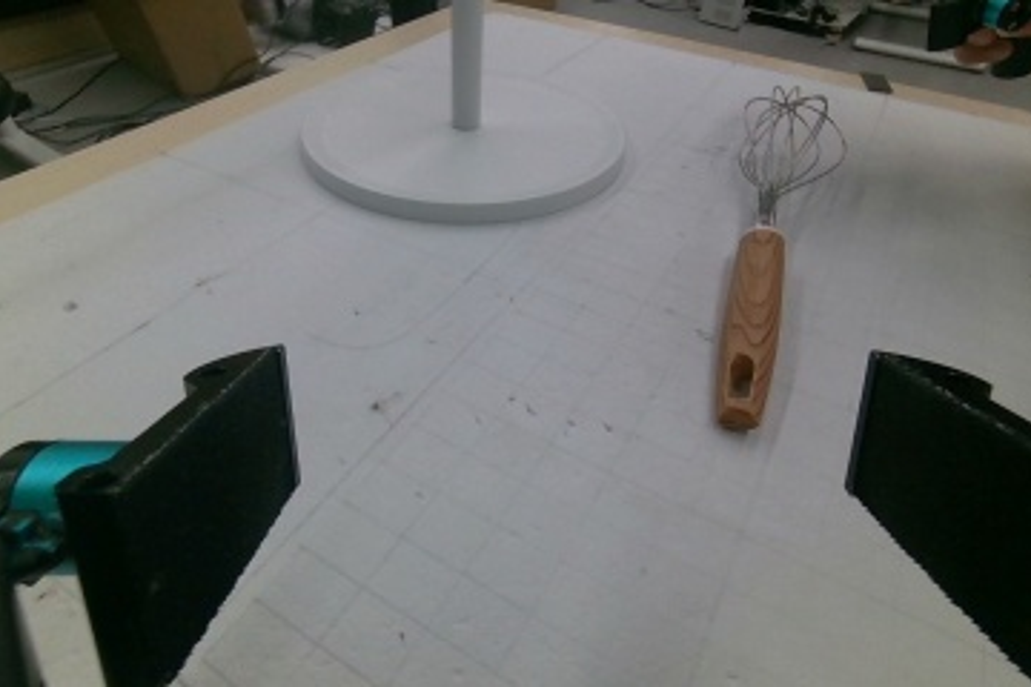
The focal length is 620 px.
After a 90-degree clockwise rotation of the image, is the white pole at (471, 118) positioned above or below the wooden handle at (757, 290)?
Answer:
Above
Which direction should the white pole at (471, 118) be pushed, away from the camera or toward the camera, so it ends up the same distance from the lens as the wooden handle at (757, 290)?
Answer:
Toward the camera
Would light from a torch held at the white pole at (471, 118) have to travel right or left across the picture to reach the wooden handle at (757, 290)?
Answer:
Right
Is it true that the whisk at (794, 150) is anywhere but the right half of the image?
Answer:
No
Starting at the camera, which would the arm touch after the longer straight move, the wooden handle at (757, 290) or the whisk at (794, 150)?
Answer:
The whisk
